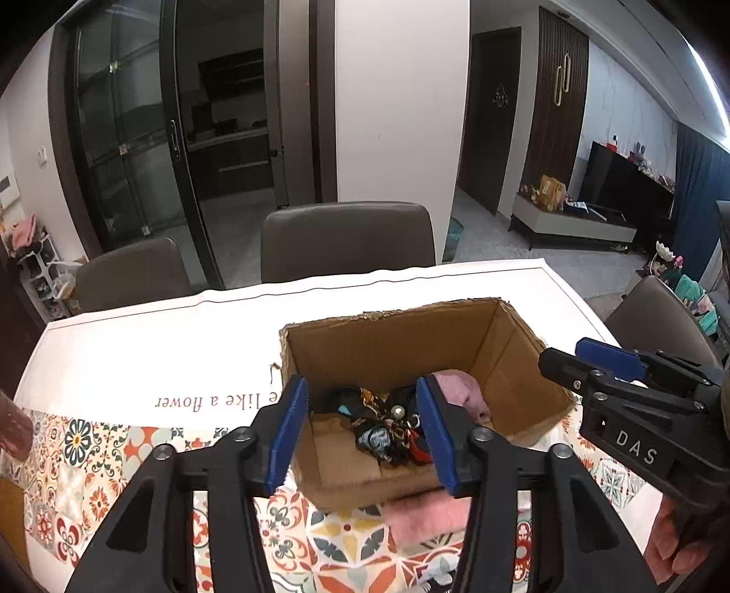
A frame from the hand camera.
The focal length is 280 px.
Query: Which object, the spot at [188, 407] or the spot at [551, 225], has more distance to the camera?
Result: The spot at [551, 225]
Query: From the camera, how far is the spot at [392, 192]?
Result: 1.3 m
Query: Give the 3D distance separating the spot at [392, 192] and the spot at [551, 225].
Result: 1.6 m
